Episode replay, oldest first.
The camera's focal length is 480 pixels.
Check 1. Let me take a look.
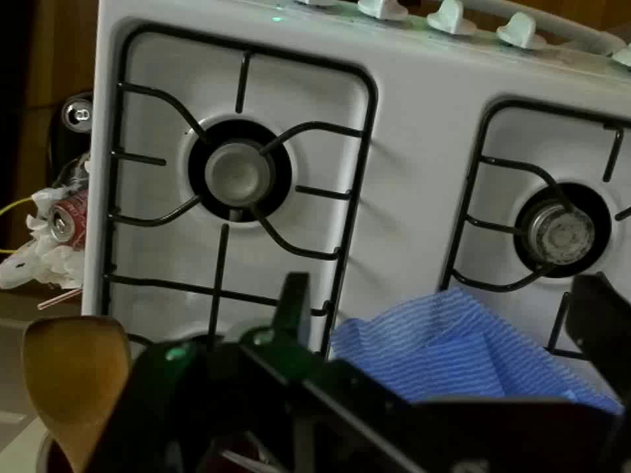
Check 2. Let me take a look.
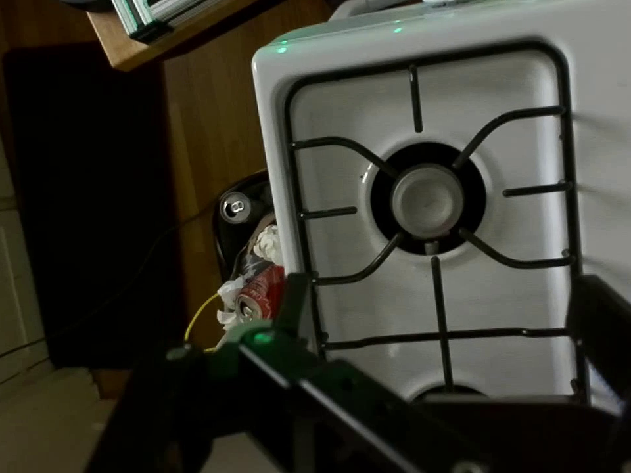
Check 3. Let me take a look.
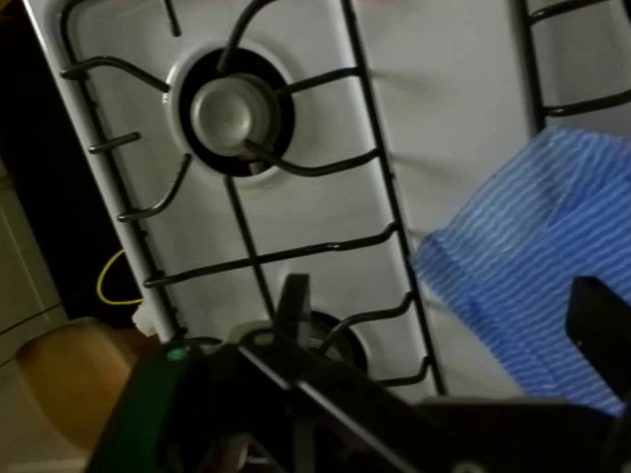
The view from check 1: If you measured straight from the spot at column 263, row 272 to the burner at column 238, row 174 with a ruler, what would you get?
4 in
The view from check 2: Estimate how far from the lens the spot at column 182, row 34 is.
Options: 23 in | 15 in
23 in
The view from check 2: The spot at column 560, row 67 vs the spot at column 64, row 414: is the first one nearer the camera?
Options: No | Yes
Yes
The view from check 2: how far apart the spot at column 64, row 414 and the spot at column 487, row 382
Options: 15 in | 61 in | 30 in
61 in
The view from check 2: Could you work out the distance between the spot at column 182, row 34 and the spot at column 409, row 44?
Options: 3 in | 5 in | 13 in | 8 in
13 in
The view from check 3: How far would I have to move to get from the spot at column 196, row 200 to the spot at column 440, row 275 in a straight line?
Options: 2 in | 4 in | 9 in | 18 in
9 in
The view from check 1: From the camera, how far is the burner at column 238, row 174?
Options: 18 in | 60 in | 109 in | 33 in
18 in
